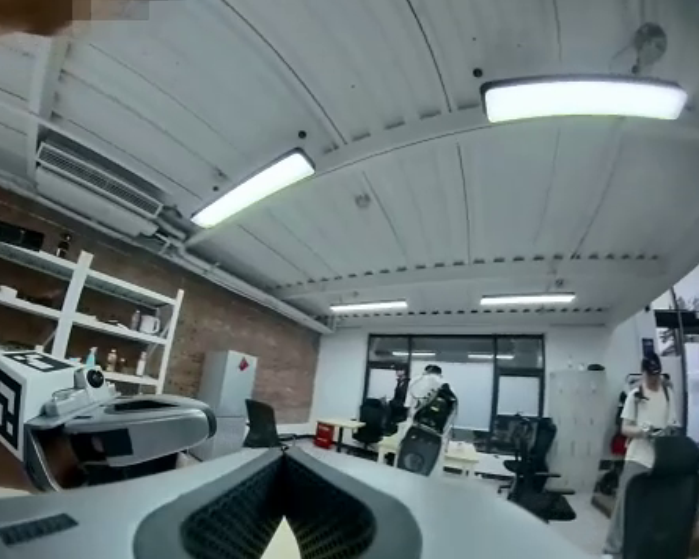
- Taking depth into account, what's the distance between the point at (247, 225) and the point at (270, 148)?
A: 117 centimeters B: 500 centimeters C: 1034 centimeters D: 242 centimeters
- A
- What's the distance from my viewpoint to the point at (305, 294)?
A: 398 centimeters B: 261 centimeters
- A
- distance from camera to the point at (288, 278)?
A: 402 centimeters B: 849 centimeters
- A
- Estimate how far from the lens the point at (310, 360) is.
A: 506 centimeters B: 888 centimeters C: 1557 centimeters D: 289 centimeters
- A
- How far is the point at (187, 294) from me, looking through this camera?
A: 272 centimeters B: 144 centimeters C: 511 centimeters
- A
